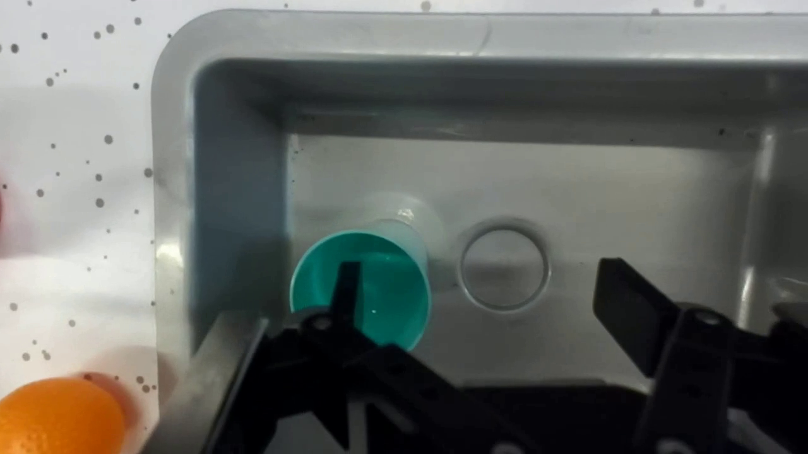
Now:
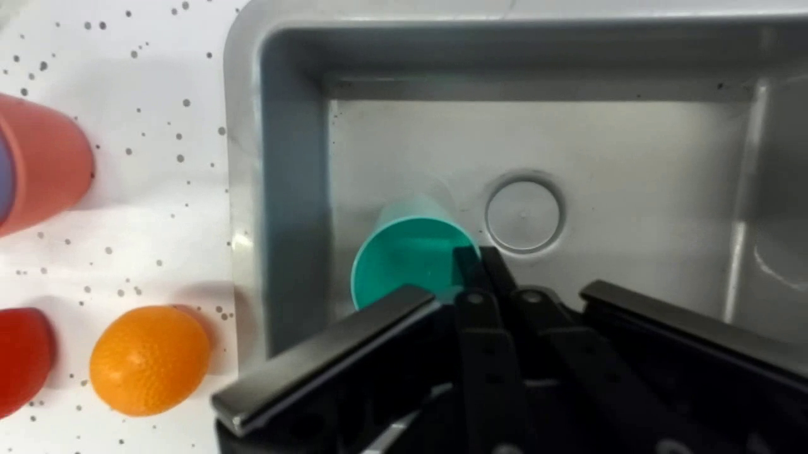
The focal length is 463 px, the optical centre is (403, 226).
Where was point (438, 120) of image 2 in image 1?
[409, 160]
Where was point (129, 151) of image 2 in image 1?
[40, 193]
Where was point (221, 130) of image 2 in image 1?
[147, 171]
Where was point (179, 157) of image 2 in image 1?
[98, 202]
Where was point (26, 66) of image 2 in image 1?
out of view
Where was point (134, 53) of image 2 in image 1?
[49, 80]
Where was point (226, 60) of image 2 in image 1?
[155, 92]
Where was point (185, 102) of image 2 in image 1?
[107, 138]
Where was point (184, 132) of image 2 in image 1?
[104, 172]
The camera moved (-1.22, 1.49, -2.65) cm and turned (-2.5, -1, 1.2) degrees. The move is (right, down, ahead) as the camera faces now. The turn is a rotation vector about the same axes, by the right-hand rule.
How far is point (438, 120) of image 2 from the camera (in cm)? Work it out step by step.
In image 1: (409, 160)
Lens distortion: small
Corrected for the turn = (409, 160) rotated by (2.5, 1, -1.2) degrees = (416, 139)
Parallax in x = 416 - 438 = -22 px
Pixels from centre = 416 - 403 = 13 px
Depth = (focal length * move right - pixels from centre * move ahead) / parallax = (463 * (-1.22) - 13 * (-2.65)) / (-22) = (-564.86 - (-34.45)) / (-22) = -530.41 / (-22) = 24.1 cm
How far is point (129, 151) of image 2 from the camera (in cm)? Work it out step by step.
In image 1: (40, 193)
Lens distortion: small
Corrected for the turn = (40, 193) rotated by (2.5, 1, -1.2) degrees = (51, 181)
Parallax in x = 51 - 129 = -78 px
Pixels from centre = 51 - 403 = -352 px
Depth = (focal length * move right - pixels from centre * move ahead) / parallax = (463 * (-1.22) - (-352) * (-2.65)) / (-78) = (-564.86 - 932.8) / (-78) = -1497.66 / (-78) = 19.2 cm
